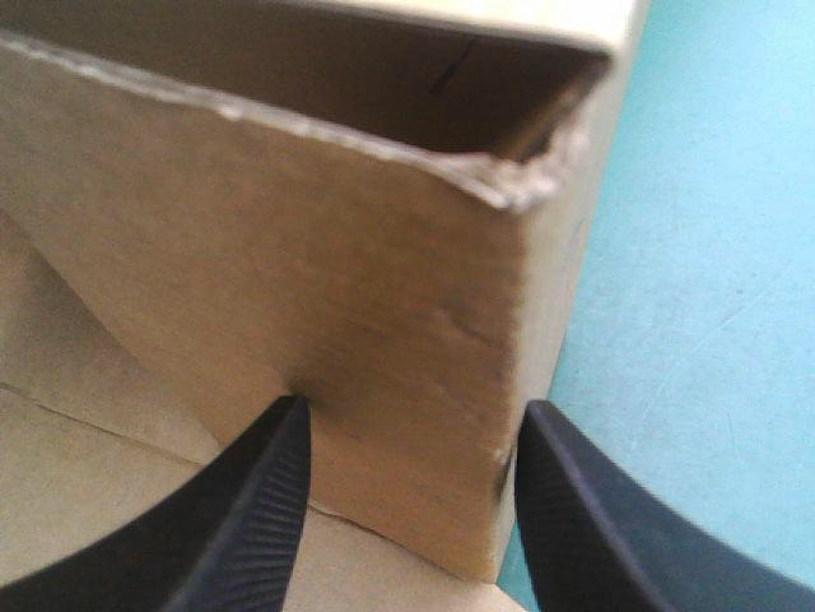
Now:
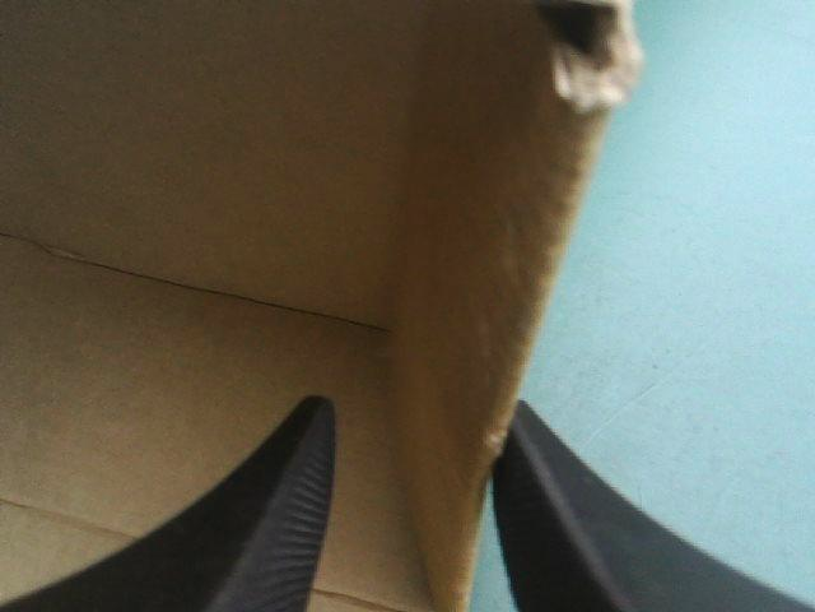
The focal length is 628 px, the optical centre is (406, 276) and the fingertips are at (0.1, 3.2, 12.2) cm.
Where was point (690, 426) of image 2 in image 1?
[782, 349]
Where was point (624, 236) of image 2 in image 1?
[698, 161]
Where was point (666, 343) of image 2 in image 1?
[750, 267]
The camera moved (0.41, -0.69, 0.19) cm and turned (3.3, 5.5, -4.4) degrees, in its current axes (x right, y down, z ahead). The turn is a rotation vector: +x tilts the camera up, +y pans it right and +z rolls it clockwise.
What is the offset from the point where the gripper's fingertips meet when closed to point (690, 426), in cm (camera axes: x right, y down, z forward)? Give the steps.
Match in image 1: (782, 349)
Lens distortion: small
Without the rotation = (782, 349) rotated by (-3.3, -5.5, 4.4) degrees = (700, 407)
Disparity in y = 407 - 426 = -19 px
Pixels from centre = 407 - 276 = 131 px
Depth = (focal length · move down - pixels from centre · move ahead) / disparity = (628 · (-0.69) - 131 · 0.19) / (-19) = (-433.32 - 24.89) / (-19) = -458.21 / (-19) = 24.1 cm
Right of the camera = (x - centre x) · depth / focal length = (690 - 406) · 24.1 / 628 = 10.9 cm
Down from the camera = (y - centre y) · depth / focal length = (426 - 276) · 24.1 / 628 = 5.8 cm
Offset = (right, down, depth) - fingertips = (10.9, 5.8, 24.1) - (0.1, 3.2, 12.2) = (10.8, 2.6, 11.9) cm
Between the fingers? no
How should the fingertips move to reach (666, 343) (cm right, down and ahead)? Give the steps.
Match in image 1: (750, 267)
Lens distortion: small
Without the rotation = (750, 267) rotated by (-3.3, -5.5, 4.4) degrees = (674, 326)
Disparity in y = 326 - 343 = -17 px
Pixels from centre = 326 - 276 = 50 px
Depth = (focal length · move down - pixels from centre · move ahead) / disparity = (628 · (-0.69) - 50 · 0.19) / (-17) = (-433.32 - 9.5) / (-17) = -442.82 / (-17) = 26.0 cm
Right of the camera = (x - centre x) · depth / focal length = (666 - 406) · 26.0 / 628 = 10.8 cm
Down from the camera = (y - centre y) · depth / focal length = (343 - 276) · 26.0 / 628 = 2.8 cm
Offset = (right, down, depth) - fingertips = (10.8, 2.8, 26.0) - (0.1, 3.2, 12.2) = (10.7, -0.4, 13.8) cm
Between the fingers? no
